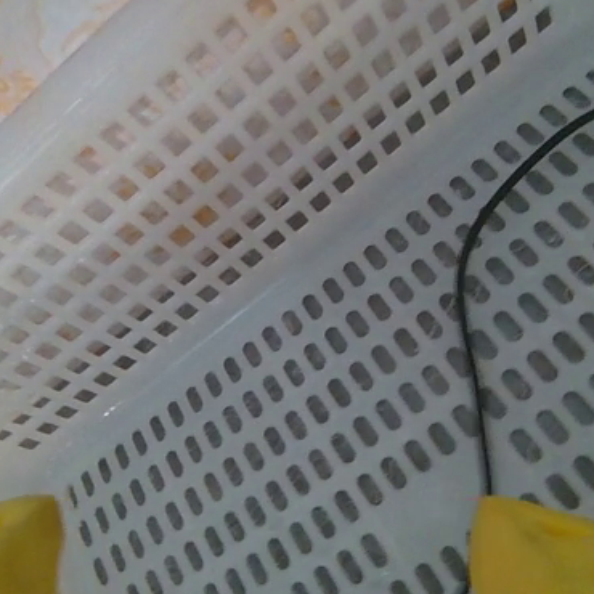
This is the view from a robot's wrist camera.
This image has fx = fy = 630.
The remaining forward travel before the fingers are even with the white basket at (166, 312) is 13.6 cm.
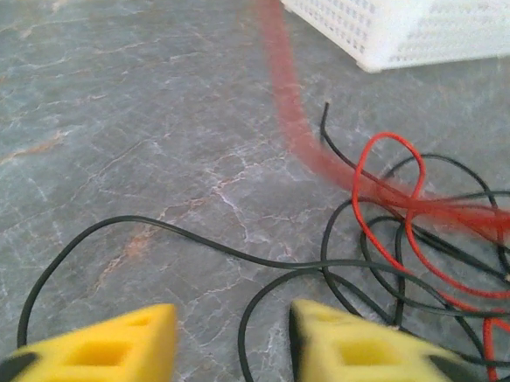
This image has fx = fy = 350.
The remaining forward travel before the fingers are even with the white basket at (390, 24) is 28.2 cm.
